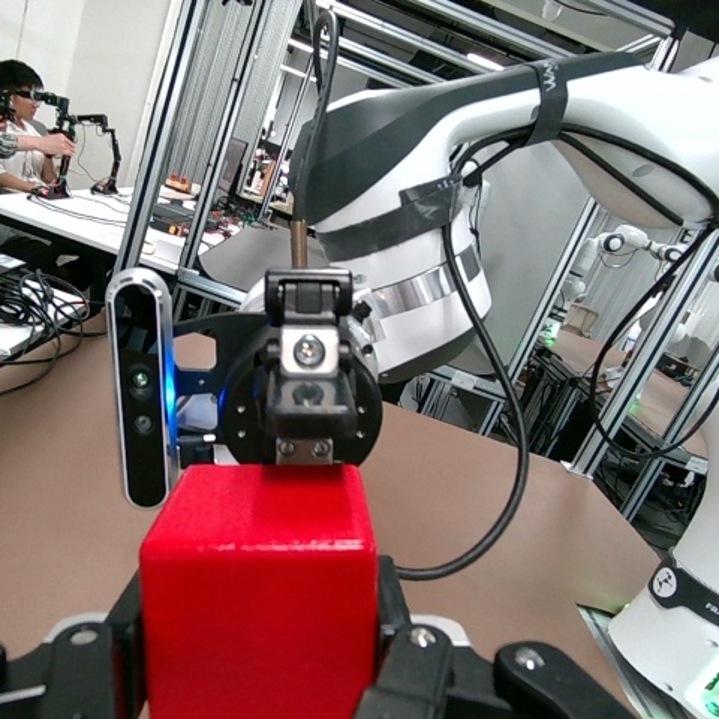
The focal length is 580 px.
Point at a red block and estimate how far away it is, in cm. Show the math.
Position in the image: (258, 554)
Edge pixels: (141, 592), (375, 592)
Apparent span = 375 - 141 = 234 px
Actual span ≈ 4.7 cm
Distance = focal length * actual span / apparent span = 580 * 4.7 / 234 = 11.6 cm
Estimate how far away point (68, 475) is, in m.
0.71
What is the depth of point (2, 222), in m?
2.11
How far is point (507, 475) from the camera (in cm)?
125.3
